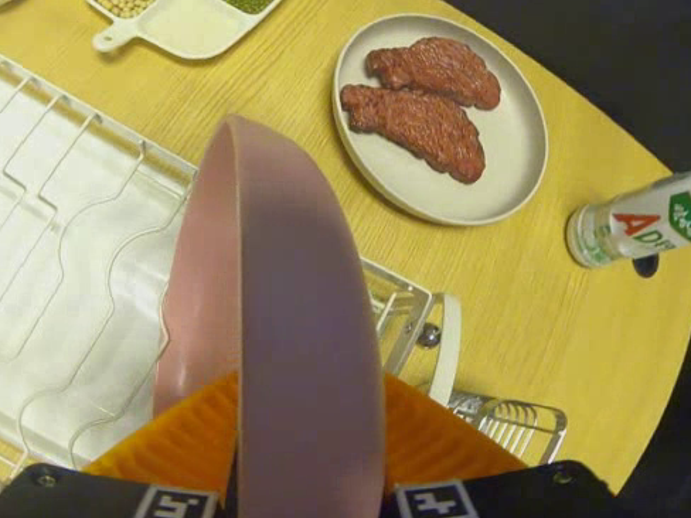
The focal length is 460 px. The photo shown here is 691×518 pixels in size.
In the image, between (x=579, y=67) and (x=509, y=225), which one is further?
(x=579, y=67)

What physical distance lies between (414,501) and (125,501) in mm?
51

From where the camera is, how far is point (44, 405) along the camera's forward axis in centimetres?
23.6

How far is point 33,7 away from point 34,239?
0.250m

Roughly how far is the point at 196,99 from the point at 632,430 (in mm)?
529

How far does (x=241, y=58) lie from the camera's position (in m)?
0.331

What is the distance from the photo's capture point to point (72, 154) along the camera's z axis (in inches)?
10.72

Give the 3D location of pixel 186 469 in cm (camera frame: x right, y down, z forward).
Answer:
(-3.2, 5.3, 8.6)

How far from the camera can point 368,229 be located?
1.085 feet

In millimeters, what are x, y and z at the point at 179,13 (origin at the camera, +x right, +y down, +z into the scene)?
(-136, -228, 312)

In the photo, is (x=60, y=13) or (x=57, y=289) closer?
(x=57, y=289)

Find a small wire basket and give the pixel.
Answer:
[513, 426]

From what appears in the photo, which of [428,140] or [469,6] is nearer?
[428,140]

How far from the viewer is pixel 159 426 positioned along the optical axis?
0.103m

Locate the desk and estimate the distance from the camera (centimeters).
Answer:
(564,324), 36.6 centimeters

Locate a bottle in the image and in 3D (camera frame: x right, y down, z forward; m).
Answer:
(661, 217), at (0.232, -0.024, 0.282)

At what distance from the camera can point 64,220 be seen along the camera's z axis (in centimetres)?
26.4

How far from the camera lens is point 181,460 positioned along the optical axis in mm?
90

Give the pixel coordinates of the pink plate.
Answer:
(273, 324)

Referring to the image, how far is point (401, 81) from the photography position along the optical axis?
343 millimetres

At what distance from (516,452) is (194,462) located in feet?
1.042
